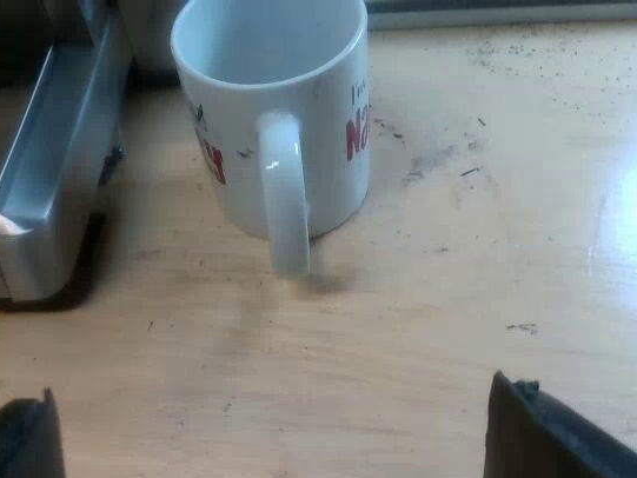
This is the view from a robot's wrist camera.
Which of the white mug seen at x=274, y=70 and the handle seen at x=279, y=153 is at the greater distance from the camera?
The white mug.

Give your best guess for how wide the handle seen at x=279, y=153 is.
1.5 cm.

